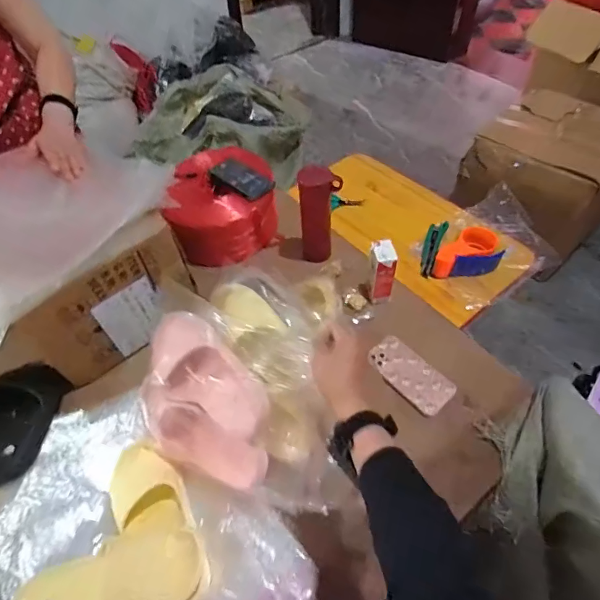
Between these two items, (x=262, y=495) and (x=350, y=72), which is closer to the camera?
(x=262, y=495)

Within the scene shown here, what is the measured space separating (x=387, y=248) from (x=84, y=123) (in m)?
1.96

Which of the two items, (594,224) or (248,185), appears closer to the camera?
(248,185)

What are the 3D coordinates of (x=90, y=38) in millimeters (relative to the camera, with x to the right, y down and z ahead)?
(-980, -1227, 2066)

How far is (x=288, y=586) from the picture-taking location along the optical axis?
57.3 centimetres

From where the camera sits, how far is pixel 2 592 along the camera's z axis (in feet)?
1.90

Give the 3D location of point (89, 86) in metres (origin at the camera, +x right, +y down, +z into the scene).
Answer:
(-0.980, -0.995, 2.053)

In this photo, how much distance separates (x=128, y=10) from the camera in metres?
2.17

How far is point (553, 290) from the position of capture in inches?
66.98

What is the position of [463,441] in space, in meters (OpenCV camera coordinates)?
(0.262, 0.227, 0.707)

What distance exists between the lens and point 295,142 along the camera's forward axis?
1.25 m

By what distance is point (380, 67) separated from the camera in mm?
2576

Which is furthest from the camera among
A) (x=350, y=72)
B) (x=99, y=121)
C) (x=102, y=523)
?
(x=350, y=72)

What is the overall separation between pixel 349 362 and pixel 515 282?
1.844 feet

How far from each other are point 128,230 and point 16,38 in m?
0.54

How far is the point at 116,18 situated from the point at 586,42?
2.09 metres

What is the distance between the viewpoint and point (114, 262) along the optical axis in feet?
2.33

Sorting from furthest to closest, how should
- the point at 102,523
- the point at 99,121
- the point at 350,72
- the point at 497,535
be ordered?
the point at 350,72, the point at 99,121, the point at 497,535, the point at 102,523

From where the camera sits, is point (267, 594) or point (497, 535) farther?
point (497, 535)

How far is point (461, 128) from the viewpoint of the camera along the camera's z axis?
2.10m

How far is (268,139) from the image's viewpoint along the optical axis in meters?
1.20

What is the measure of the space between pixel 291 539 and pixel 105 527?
269 mm

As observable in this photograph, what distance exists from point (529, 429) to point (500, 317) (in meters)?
0.79
